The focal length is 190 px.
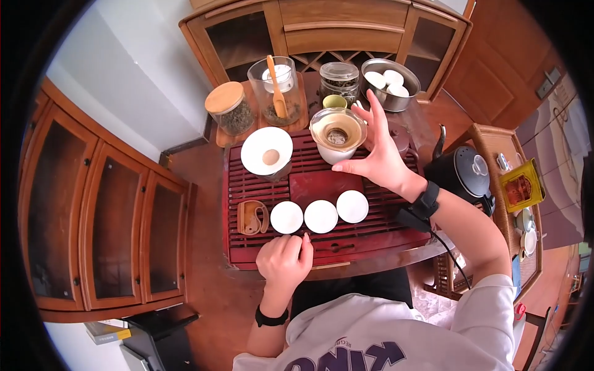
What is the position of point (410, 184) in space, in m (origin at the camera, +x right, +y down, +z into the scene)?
(0.155, -0.023, 0.250)

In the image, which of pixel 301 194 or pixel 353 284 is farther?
pixel 353 284

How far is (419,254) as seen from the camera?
0.358 meters

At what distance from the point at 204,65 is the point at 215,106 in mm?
622

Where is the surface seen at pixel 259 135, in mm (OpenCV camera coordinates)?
(-75, -105, 290)

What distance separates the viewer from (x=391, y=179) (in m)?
0.258

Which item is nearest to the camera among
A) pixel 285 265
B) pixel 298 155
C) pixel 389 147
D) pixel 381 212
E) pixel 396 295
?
pixel 389 147

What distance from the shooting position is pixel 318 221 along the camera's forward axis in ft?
0.986

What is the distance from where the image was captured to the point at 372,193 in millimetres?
350

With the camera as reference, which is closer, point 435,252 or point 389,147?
point 389,147

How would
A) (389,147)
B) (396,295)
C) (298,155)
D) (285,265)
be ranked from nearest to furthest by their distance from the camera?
(389,147) → (285,265) → (298,155) → (396,295)

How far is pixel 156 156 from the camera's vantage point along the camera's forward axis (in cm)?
111.4

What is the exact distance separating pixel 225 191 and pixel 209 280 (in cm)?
98.0

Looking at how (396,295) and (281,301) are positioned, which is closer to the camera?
(281,301)

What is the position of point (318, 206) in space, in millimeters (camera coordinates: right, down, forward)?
(21, 10, 303)

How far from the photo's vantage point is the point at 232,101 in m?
0.350

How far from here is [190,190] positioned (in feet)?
3.590

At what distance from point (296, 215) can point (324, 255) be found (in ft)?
0.287

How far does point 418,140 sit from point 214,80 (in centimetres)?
93.5

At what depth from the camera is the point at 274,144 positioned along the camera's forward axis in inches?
12.14

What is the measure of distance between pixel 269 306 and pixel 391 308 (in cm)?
25.8

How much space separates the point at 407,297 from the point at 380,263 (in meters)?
0.215

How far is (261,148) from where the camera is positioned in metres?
0.304
